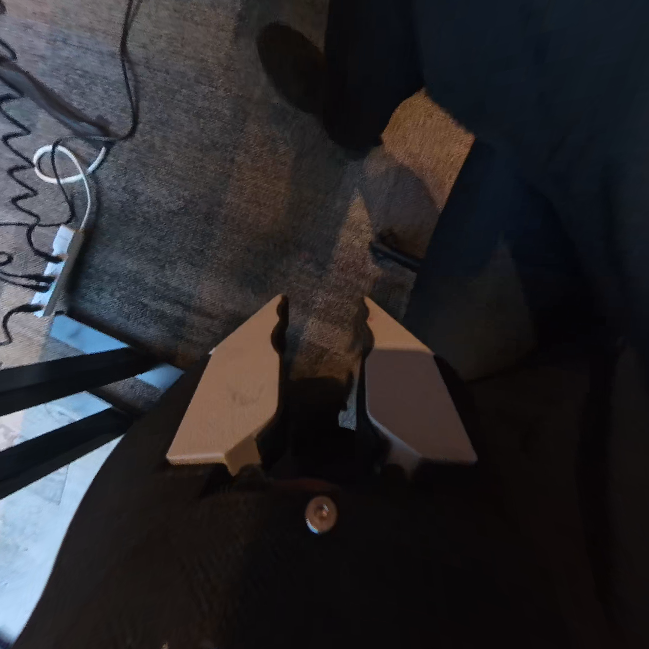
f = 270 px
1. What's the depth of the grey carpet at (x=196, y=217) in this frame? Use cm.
71.6
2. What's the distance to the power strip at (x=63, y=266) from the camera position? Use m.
0.748
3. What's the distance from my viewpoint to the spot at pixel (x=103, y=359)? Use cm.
65.4
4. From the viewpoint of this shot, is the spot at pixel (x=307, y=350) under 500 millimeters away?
no
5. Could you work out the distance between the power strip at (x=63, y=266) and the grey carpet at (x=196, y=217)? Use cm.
40.2
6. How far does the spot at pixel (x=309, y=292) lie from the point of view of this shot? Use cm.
68.4
